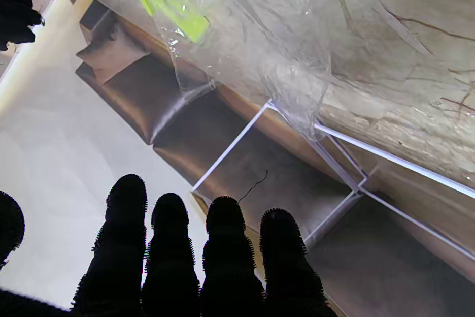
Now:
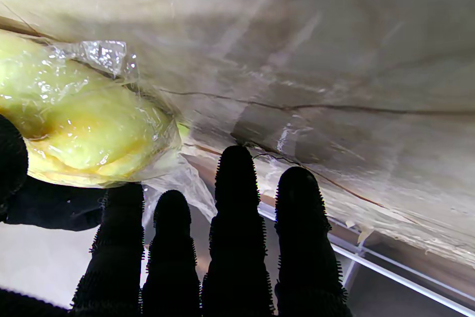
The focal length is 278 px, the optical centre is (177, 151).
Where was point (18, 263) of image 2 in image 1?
[36, 141]
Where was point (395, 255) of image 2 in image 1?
[390, 200]
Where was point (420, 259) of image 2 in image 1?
[414, 206]
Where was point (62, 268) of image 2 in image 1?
[75, 153]
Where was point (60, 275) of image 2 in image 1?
[72, 158]
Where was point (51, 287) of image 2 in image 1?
[62, 166]
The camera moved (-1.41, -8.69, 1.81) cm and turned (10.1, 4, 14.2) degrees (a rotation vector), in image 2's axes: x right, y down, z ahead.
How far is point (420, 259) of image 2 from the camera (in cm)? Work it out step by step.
Match in image 1: (414, 206)
Lens distortion: too large to triangulate
Estimated depth: about 39.3 cm
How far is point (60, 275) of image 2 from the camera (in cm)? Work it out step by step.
Match in image 1: (72, 158)
Lens distortion: small
Without the rotation = (72, 158) rotated by (-10.1, -4, -14.2) degrees = (57, 238)
Shift in y = 238 - 275 = -37 px
Pixels from centre = 238 - 151 = 87 px
Depth = (focal length * move down - pixels from centre * move ahead) / shift = (278 * (-8.69) - 87 * 1.81) / (-37) = (-2415.82 - 157.47) / (-37) = -2573.29 / (-37) = 69.5 cm
